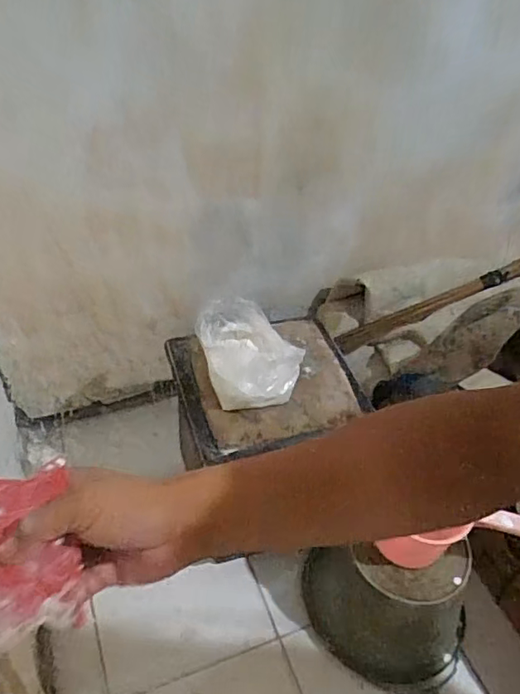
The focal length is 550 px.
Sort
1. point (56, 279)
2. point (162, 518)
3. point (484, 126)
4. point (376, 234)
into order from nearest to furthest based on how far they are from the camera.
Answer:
point (162, 518), point (56, 279), point (484, 126), point (376, 234)

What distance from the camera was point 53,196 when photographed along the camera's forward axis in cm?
92.9

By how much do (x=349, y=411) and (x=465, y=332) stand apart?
0.906 feet

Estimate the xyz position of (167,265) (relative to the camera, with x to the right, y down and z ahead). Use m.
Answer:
(-0.197, -0.172, 1.170)

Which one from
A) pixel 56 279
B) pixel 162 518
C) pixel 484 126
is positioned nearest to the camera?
pixel 162 518

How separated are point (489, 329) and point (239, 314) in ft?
1.460

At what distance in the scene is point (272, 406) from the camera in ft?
2.740

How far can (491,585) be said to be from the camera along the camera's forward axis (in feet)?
2.950

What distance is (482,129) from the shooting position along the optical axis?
1.192 meters

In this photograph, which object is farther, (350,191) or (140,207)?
(350,191)

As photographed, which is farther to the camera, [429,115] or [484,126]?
[484,126]

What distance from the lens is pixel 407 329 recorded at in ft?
3.847

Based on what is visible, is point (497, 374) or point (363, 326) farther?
point (363, 326)

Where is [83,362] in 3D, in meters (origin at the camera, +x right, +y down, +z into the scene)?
(-0.376, 0.033, 1.164)

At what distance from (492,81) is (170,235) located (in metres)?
0.684

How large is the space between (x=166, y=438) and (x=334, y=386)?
0.555m

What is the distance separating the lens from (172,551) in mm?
358

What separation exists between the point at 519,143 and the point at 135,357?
1002mm

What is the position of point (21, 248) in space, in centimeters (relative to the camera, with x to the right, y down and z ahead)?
(-41.4, -17.1, 95.3)

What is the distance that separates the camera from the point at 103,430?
1.258 m

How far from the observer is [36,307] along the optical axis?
103.5 cm

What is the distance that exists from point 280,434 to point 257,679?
1.470 ft

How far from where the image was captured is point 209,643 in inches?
37.24
